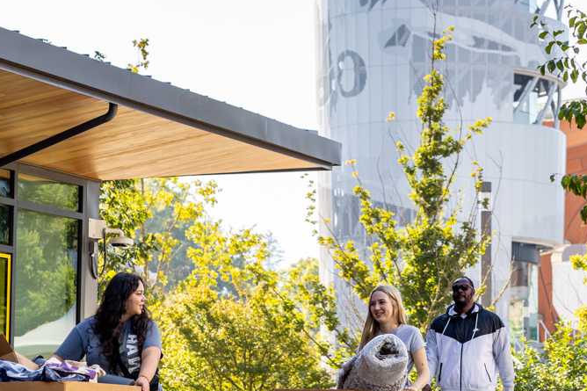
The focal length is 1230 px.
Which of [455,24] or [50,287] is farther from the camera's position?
[455,24]

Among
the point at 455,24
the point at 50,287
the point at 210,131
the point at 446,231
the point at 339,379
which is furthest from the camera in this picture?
the point at 455,24

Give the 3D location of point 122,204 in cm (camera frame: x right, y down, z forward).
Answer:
(-295, 15, 2124)

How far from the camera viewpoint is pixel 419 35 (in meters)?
63.2

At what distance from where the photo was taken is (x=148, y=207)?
82.3 ft

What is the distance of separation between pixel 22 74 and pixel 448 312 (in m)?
4.03

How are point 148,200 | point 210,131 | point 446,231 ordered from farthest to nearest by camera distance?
point 148,200 → point 446,231 → point 210,131

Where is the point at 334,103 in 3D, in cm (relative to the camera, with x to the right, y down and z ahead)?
(210, -475, 6401)

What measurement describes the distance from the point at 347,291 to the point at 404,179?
19.5 meters

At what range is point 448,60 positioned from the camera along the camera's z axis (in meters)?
64.3

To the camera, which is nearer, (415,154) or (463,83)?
(415,154)

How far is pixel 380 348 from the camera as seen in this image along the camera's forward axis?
796cm

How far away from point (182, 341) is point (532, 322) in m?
47.3

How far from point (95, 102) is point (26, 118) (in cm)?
121

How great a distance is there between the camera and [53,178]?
51.3 ft

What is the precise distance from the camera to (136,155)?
14490mm

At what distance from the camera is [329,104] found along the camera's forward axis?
211ft

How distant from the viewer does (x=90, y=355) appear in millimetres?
8170

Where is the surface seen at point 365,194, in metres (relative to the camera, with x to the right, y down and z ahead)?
(1.21, -0.01, 20.94)

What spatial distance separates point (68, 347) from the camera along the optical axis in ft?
26.8

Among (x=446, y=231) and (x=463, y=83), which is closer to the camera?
(x=446, y=231)

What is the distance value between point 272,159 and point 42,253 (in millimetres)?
3406

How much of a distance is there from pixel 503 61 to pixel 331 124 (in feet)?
31.0
